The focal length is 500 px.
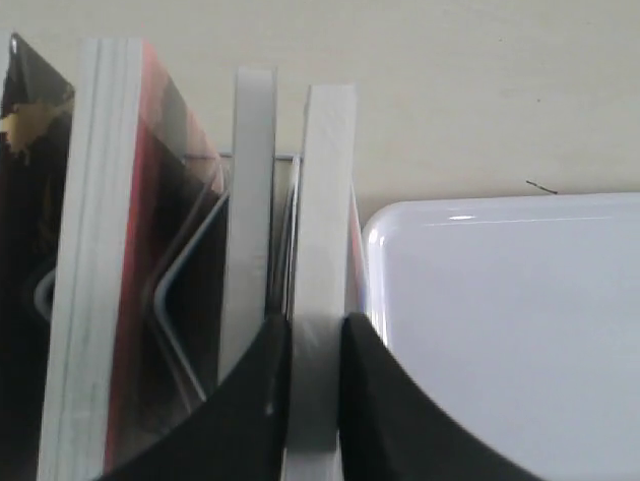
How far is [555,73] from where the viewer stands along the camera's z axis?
355mm

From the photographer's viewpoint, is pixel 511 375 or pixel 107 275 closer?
pixel 107 275

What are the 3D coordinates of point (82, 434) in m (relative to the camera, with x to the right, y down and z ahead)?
(-0.058, 0.047, 0.126)

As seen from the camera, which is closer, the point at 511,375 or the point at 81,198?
the point at 81,198

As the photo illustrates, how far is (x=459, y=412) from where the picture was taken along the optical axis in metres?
0.33

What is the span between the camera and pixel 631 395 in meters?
0.33

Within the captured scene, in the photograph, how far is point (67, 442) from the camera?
125mm

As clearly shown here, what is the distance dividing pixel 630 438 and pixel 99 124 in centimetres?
35.9

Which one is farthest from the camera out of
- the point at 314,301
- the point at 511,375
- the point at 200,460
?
the point at 511,375

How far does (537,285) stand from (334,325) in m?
0.26

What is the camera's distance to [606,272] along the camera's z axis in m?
0.34

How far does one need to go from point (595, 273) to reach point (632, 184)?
69 mm

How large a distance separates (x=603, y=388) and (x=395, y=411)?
312mm

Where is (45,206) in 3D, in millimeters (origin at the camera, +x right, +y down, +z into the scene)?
(-86, -11, 158)

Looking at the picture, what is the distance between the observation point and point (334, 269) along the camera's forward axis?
4.81 inches

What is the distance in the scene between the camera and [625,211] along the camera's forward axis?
1.115 ft

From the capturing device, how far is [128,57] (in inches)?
5.28

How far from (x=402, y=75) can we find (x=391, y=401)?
1.019 feet

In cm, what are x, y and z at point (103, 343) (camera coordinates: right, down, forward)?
(-5.0, 2.4, 11.8)

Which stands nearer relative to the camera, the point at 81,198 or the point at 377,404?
the point at 377,404

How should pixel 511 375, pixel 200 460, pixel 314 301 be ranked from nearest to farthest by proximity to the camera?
pixel 200 460, pixel 314 301, pixel 511 375

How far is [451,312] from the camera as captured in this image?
0.33 metres
